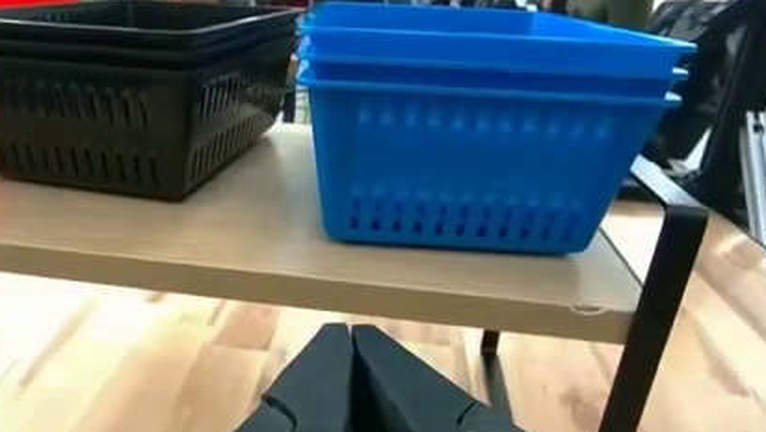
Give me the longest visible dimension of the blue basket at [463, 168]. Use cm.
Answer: 9.8 centimetres
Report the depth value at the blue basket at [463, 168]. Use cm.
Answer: 19.5 centimetres
